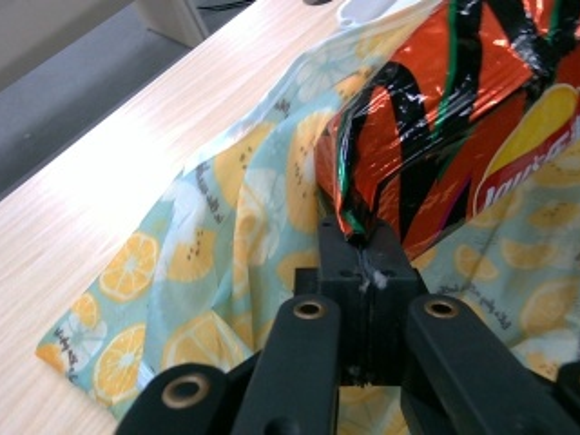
Prompt: How distant is the packet located at [486, 100] from the spot at pixel [459, 42] (millimetres)?
Response: 18

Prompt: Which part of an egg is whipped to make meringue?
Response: The egg white

Prompt: What distance is the packet located at [486, 100] from the camera at (millimetres)?
Response: 100

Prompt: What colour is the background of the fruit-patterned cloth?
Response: Pale blue-green

Prompt: How far from the camera would you say the spot at pixel [299, 314] is (millimetres)?
Response: 74

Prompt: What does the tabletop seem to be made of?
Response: It seems to be made of light-coloured wood or a wood-look laminate.

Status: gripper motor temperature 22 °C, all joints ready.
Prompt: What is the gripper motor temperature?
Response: The gripper motor temperature is 22 °C.

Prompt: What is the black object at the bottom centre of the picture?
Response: It is a robot gripper.

Prompt: Depth reading at the spot at pixel [542, 241] (millimetres)?
Response: 220

